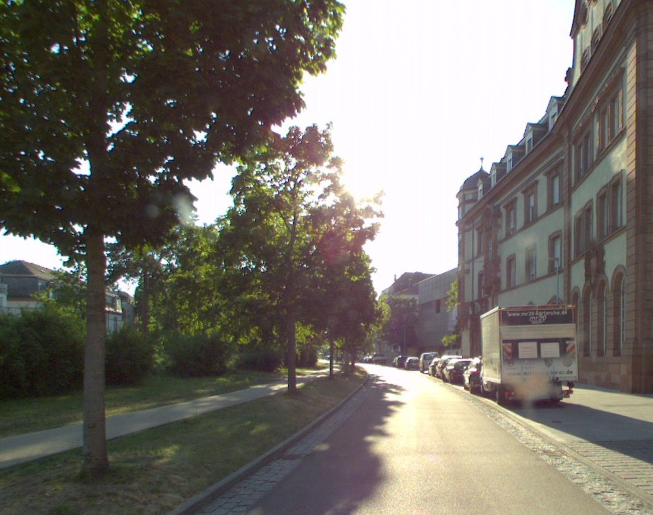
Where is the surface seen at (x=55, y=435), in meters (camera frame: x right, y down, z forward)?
(-4.77, 3.16, 9.98)

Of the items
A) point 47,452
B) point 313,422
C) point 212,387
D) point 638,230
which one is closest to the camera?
point 47,452

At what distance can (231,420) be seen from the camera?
1191 centimetres

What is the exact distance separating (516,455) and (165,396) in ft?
43.6

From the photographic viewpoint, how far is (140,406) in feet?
51.2

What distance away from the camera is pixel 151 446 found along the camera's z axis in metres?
8.56

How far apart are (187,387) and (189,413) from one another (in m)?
9.05

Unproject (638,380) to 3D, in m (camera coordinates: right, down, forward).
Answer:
(11.85, 4.50, 18.89)

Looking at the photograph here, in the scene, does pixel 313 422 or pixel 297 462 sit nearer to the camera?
pixel 297 462

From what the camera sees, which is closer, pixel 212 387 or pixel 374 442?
pixel 374 442

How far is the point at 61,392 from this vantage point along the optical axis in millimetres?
16626

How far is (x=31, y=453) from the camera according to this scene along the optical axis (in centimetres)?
815

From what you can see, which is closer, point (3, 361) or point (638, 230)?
point (3, 361)

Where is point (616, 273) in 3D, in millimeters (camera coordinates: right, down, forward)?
(12556, 614, 22320)

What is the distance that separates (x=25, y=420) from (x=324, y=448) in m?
6.76

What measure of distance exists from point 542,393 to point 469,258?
39.1 meters

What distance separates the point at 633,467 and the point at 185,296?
142ft

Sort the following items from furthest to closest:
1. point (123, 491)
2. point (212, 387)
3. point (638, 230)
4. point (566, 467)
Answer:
point (212, 387) → point (638, 230) → point (566, 467) → point (123, 491)

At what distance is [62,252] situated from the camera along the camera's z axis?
6597 mm

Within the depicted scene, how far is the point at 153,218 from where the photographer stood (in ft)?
19.3

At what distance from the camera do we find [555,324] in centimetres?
1552

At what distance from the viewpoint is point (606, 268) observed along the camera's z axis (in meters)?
23.6

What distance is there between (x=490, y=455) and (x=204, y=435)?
17.1 ft
